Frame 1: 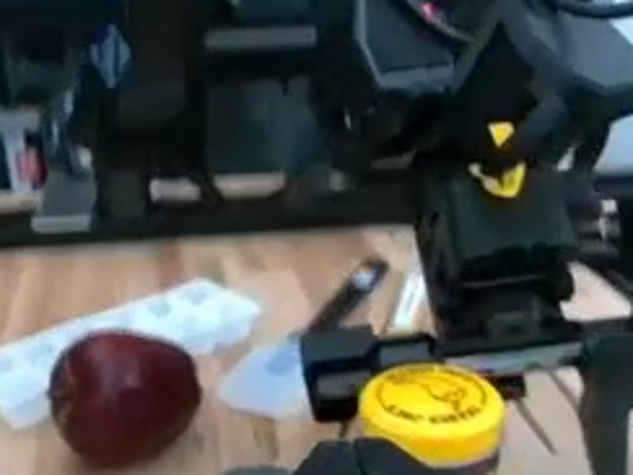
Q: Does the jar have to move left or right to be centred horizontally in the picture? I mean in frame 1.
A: left
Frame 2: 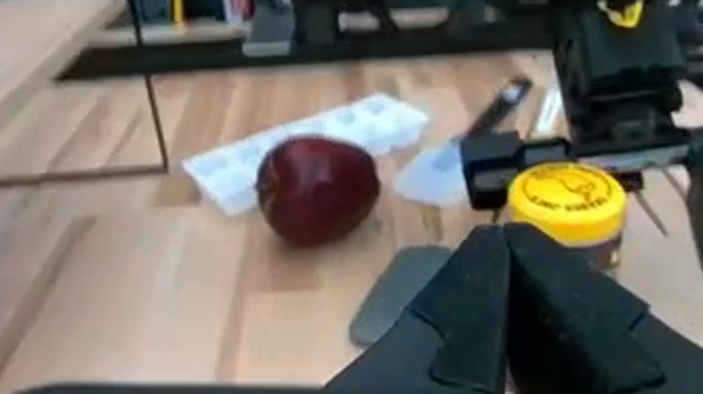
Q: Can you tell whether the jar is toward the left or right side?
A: right
